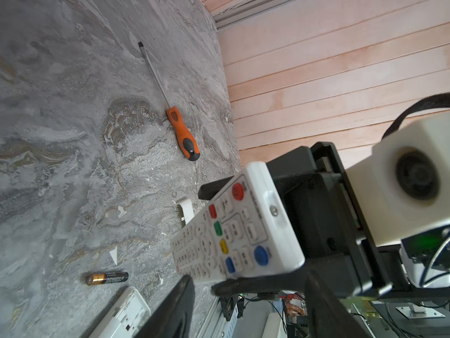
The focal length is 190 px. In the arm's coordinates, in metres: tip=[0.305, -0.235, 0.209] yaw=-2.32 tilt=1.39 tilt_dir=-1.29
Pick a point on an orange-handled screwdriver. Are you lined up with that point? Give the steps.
Orange-handled screwdriver: pixel (183, 137)
Spot straight below the gripper: (247, 284)
Gap right in the image ≈ 0.118 m, after correcting for the viewing angle (in raw pixels, the point is left of the landing spot)
Gap up in the image ≈ 0.238 m
Image right, in the arm's axes = (cos(yaw), sin(yaw)) = (cos(-2.32), sin(-2.32)) = (-0.681, -0.732)
Image up, in the arm's axes = (-sin(yaw), cos(yaw)) = (0.732, -0.681)
Move = gap right × image right + gap up × image up = 0.118 × (-0.681, -0.732) + 0.238 × (0.732, -0.681) = (0.094, -0.248) m
Target = tip + move = (0.305, -0.235) + (0.094, -0.248) = (0.399, -0.483) m
Distance to move = √(0.094² + (-0.248)²) = 0.265 m
Lined up (within 0.02 m)? 0.265 ≥ 0.02, so no
